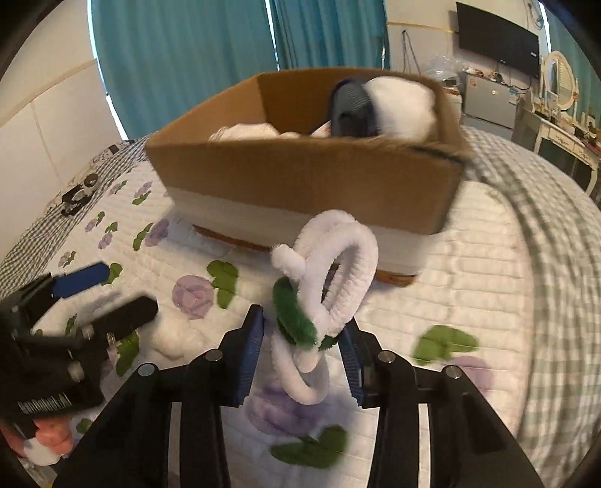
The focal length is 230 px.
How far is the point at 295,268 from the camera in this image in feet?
0.286

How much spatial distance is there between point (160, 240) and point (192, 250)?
0.199 feet

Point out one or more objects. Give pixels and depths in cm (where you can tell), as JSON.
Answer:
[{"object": "checked cover", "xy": [545, 225]}, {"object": "dressing table", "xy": [556, 128]}, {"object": "white-and-green chenille loop toy", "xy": [323, 297]}, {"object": "cardboard box", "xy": [301, 188], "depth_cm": 11.3}, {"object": "white fluffy slipper", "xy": [398, 109], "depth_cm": 11.6}]

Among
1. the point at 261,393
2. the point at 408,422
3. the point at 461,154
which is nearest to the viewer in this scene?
the point at 408,422

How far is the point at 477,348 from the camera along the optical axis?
0.376 ft

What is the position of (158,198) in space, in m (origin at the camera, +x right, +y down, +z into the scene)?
(-0.224, -0.086, 0.312)

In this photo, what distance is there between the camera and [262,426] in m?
0.112

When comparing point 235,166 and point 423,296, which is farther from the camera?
point 423,296

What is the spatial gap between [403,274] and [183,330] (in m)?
0.169

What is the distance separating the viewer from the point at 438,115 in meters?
0.138

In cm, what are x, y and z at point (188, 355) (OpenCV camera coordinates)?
(-8.2, 7.5, 14.4)

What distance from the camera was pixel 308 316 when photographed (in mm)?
94

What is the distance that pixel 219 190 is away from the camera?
0.455 ft

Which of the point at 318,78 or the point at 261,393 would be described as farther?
the point at 318,78

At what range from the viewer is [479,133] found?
0.981ft

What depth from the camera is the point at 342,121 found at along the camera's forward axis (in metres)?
0.123

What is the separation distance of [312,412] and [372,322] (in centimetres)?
7.2

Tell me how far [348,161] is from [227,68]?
63.50 inches
